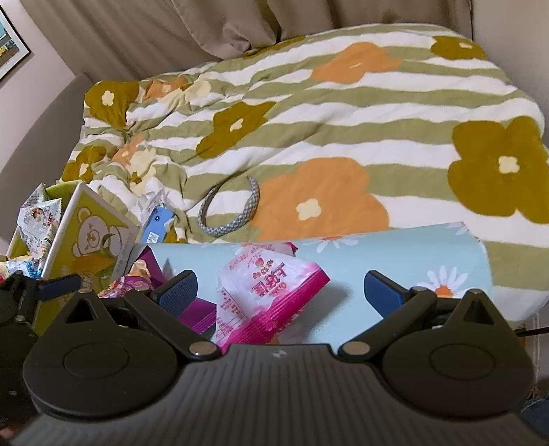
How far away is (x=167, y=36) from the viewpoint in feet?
3.28

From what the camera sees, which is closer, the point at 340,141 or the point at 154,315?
the point at 154,315

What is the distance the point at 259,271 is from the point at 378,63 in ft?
2.34

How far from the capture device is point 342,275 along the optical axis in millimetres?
215

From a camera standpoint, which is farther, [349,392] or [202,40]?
[202,40]

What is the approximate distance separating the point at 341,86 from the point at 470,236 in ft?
1.86

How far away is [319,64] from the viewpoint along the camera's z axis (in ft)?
2.32

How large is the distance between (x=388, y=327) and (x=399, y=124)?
548 mm

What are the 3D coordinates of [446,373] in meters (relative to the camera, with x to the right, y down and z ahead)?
(0.038, 0.034, 0.042)

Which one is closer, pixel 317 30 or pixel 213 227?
pixel 213 227

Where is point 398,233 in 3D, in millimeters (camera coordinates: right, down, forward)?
(117, 11, 228)

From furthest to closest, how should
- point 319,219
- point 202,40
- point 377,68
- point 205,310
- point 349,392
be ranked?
point 202,40, point 377,68, point 319,219, point 205,310, point 349,392

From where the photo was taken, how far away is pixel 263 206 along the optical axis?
20.55 inches

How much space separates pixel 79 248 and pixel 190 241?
0.31 meters

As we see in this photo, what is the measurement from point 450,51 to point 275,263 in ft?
2.78

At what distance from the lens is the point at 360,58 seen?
63.4 centimetres

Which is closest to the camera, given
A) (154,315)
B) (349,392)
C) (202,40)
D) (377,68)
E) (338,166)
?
(349,392)

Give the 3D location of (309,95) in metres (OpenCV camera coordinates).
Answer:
(0.091, -0.336, 0.626)

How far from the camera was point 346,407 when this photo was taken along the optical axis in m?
0.04

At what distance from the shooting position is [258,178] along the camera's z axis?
57.0 centimetres

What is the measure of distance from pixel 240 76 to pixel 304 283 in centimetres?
91.5

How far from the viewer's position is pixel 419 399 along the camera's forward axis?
3.7 centimetres

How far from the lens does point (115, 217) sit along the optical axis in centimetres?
30.2
